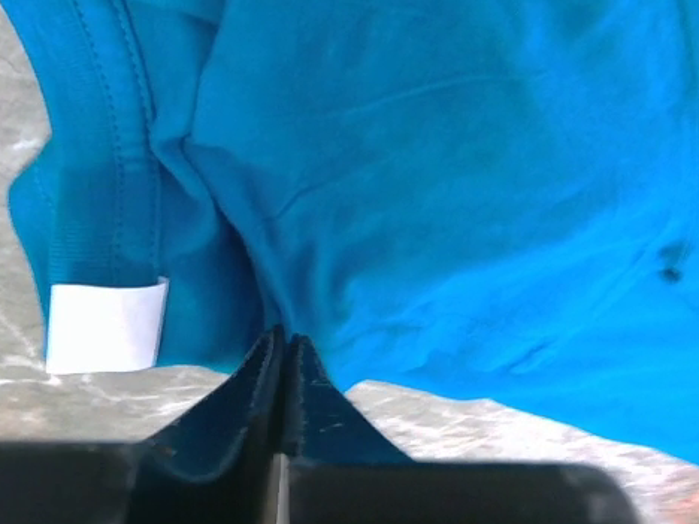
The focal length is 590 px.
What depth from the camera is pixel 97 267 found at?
0.144m

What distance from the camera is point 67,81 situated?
0.127m

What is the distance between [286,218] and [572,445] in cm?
26.0

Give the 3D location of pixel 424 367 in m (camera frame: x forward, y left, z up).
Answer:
(0.232, -0.030, -0.042)

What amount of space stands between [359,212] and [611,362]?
0.159 metres

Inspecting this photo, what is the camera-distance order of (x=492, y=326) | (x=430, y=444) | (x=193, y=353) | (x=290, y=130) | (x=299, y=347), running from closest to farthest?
(x=299, y=347)
(x=290, y=130)
(x=193, y=353)
(x=492, y=326)
(x=430, y=444)

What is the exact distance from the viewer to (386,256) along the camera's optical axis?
178 millimetres

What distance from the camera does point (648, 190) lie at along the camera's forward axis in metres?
0.174

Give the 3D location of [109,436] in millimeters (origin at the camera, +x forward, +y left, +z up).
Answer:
(247, 105, -76)

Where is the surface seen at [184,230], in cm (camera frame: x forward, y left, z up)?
(15.3, 4.4, 0.8)

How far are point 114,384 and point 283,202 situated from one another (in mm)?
113

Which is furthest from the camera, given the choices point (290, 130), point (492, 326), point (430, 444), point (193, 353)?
point (430, 444)

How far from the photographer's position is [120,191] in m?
0.142

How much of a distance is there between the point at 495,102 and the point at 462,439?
0.684ft

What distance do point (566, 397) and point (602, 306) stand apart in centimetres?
7.3

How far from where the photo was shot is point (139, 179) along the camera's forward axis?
144mm

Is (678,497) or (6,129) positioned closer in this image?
(6,129)

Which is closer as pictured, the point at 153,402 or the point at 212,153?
the point at 212,153

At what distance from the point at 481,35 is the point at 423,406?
0.602 ft

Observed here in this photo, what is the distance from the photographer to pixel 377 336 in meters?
0.202

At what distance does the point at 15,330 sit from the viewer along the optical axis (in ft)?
0.618

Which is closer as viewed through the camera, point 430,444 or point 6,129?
point 6,129

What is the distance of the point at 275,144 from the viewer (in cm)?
15.1
